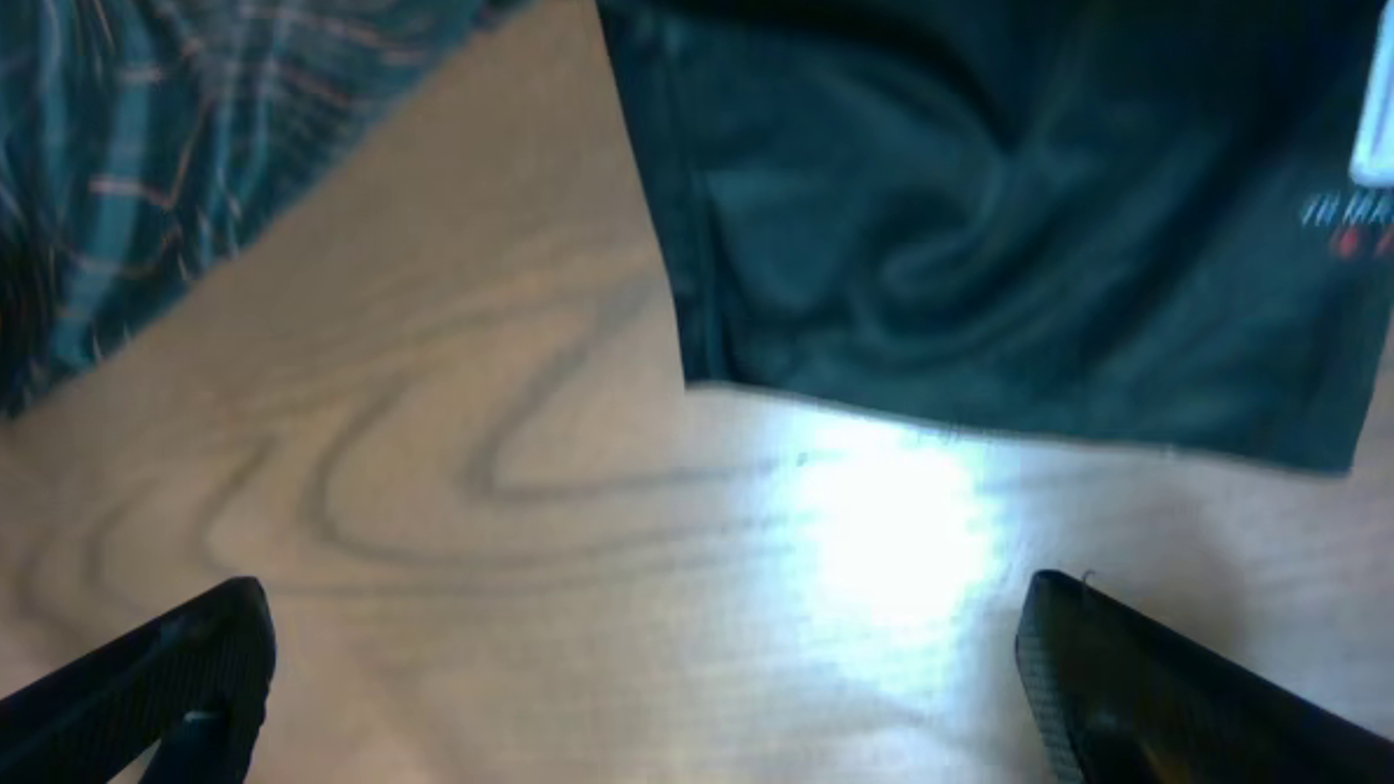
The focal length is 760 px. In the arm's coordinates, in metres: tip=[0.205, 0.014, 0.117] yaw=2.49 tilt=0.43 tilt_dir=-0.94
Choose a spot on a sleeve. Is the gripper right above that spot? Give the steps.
Sleeve: pixel (998, 248)
Spot straight below the gripper: (831, 355)
Error right in the image ≈ 0.037 m
Error up in the image ≈ 0.032 m
Image right, in the arm's axes = (cos(yaw), sin(yaw)) = (cos(2.49), sin(2.49)) = (-0.795, 0.606)
Image up, in the arm's axes = (-sin(yaw), cos(yaw)) = (-0.606, -0.795)
Move = error right * image right + error up * image up = 0.037 * (-0.795, 0.606) + 0.032 * (-0.606, -0.795) = (-0.049, -0.003) m
Target = tip + move = (0.205, 0.014) + (-0.049, -0.003) = (0.156, 0.011) m
Length of the move = sqrt((-0.049)^2 + (-0.003)^2) = 0.049 m
Lined up (within 0.02 m)? 0.049 >= 0.02, so no
